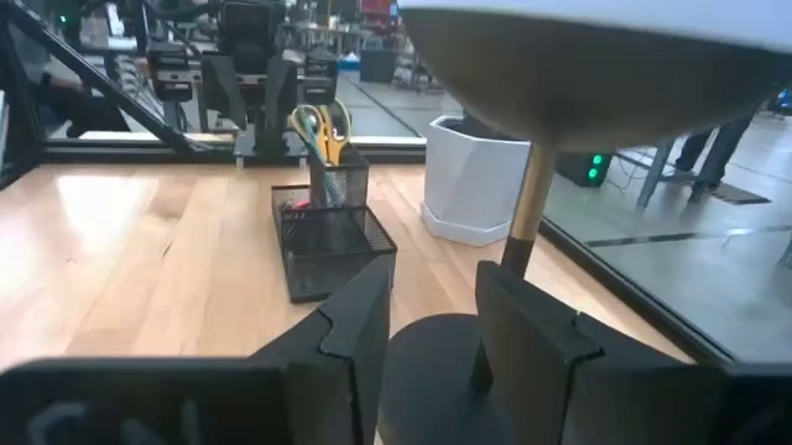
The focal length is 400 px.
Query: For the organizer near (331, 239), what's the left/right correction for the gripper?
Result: 3.4 in to the left
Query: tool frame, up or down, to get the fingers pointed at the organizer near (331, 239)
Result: down
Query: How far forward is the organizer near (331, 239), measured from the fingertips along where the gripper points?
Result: 13.5 in
